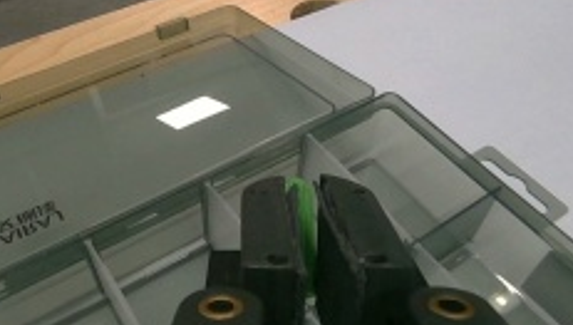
How far away from the viewer does the surface at <318, 110> sit?
1) 166 millimeters
2) 264 millimeters
2
I need to know which of the surface at <6, 274> and the surface at <355, 38> is farther from the camera.
1) the surface at <6, 274>
2) the surface at <355, 38>
2
What's the front-to-back distance from the surface at <358, 323> to the surface at <199, 1>, relative to the camera?
1) 539 millimeters
2) 316 millimeters
2
How far into the scene is the surface at <298, 117>, counting from the camera?
1) 266 millimeters
2) 436 millimeters
1
